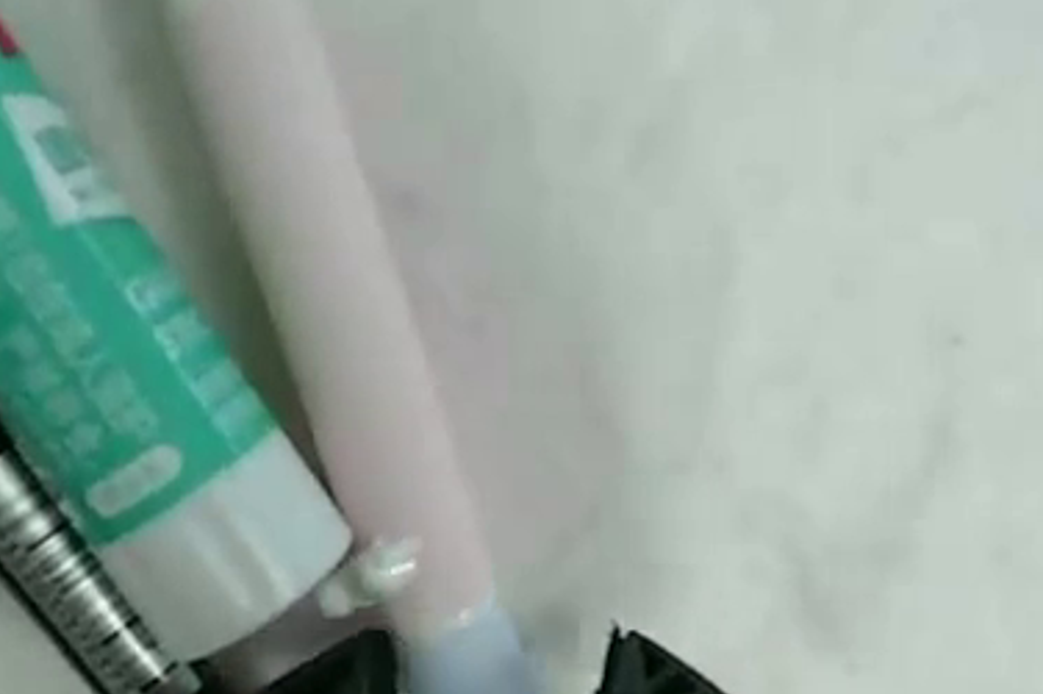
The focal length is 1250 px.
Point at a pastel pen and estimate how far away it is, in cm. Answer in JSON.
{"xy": [245, 40], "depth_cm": 11.4}
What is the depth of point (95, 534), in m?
0.110
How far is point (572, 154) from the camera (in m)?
0.128
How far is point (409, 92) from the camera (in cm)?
12.6
